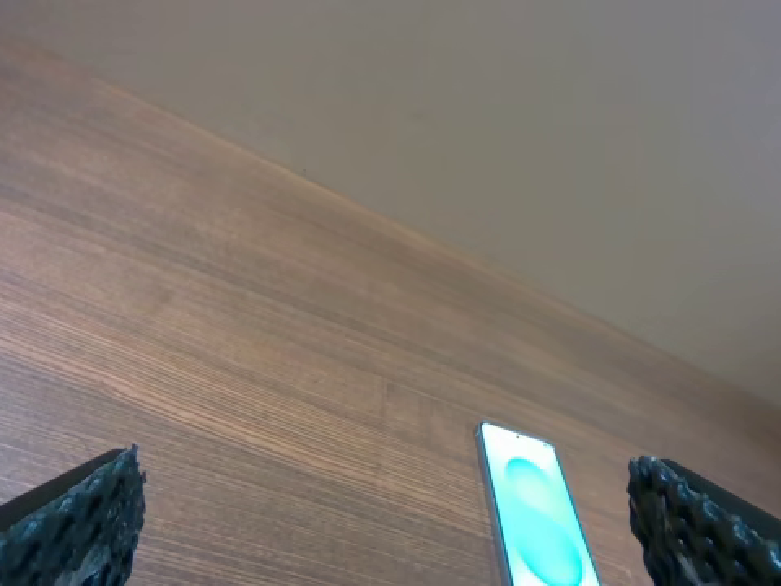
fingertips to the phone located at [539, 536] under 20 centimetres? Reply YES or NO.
NO
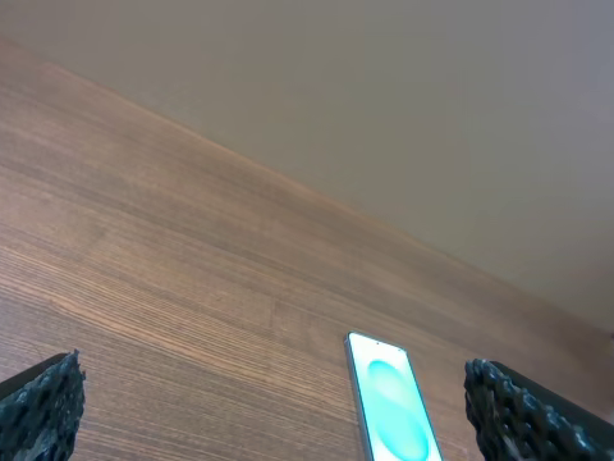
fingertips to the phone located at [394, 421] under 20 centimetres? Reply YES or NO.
NO
